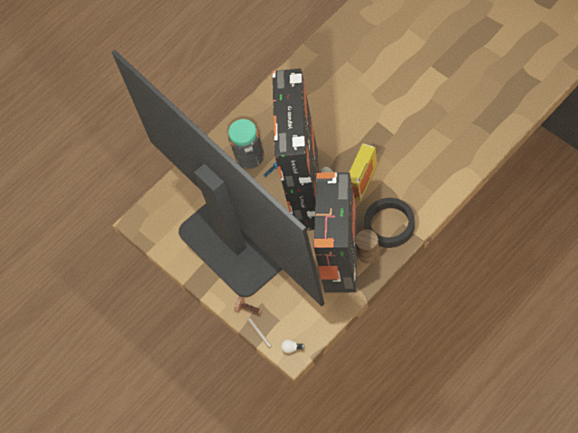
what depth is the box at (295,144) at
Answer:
About 7.1 ft
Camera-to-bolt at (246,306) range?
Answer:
About 7.7 ft
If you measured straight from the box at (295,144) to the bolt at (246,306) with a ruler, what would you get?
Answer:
About 1.2 ft
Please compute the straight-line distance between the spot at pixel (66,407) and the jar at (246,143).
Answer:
About 3.3 ft
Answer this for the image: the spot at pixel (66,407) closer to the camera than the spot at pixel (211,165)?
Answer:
No
